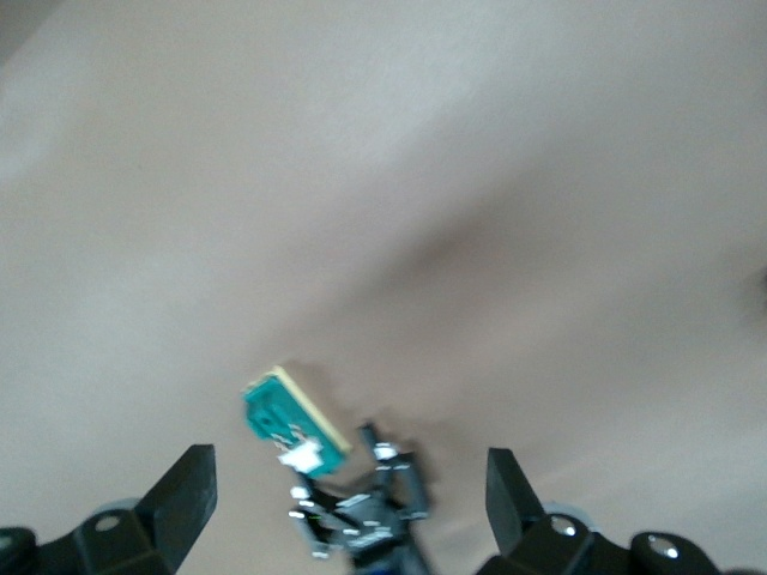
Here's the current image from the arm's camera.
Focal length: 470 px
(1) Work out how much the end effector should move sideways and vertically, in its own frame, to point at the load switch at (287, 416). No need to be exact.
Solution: Move the gripper 8 centimetres left and 9 centimetres down.
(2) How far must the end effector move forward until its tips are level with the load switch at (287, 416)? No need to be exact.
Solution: About 27 centimetres along the axis.
